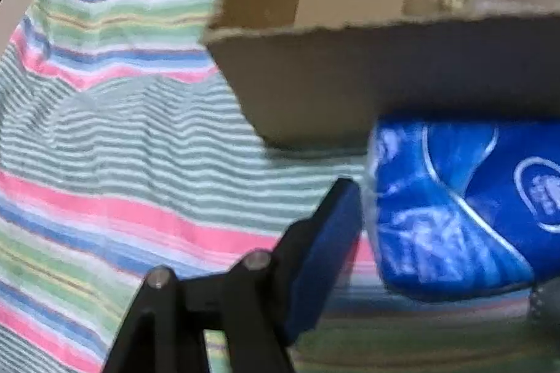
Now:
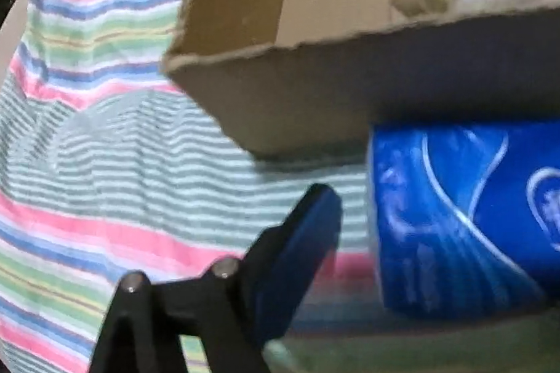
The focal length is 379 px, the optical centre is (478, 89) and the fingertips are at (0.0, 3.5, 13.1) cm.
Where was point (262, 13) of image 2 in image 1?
[280, 10]
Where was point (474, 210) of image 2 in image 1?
[467, 191]
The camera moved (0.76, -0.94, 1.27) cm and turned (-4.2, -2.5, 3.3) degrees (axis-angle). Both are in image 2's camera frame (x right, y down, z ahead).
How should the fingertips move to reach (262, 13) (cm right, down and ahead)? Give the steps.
Match in image 1: (280, 10)
Lens distortion: too large to triangulate
Depth ≈ 13.9 cm
Right of the camera ≈ -9.1 cm
Down from the camera ≈ -3.2 cm
From the fingertips = (right, down, depth) - fingertips = (-9.1, -3.2, 13.9) - (0.0, 3.5, 13.1) = (-9.1, -6.7, 0.8) cm
Between the fingers? no
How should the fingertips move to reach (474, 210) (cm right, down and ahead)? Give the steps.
Match in image 1: (467, 191)
Lens distortion: small
Without the rotation = (467, 191) rotated by (4.2, 2.5, -3.3) degrees = (489, 162)
Disparity in y = 162 - 210 = -48 px
Pixels from centre = 162 - 89 = 73 px
Depth = (focal length * move down - pixels from centre * move ahead) / disparity = (379 * (-0.94) - 73 * 1.27) / (-48) = (-356.26 - 92.71) / (-48) = -448.97 / (-48) = 9.4 cm
Right of the camera = (x - centre x) * depth / focal length = (474 - 478) * 9.4 / 379 = -0.1 cm
Down from the camera = (y - centre y) * depth / focal length = (210 - 89) * 9.4 / 379 = 3.0 cm
From the fingertips = (right, down, depth) - fingertips = (-0.1, 3.0, 9.4) - (0.0, 3.5, 13.1) = (-0.1, -0.5, -3.7) cm
Between the fingers? maybe
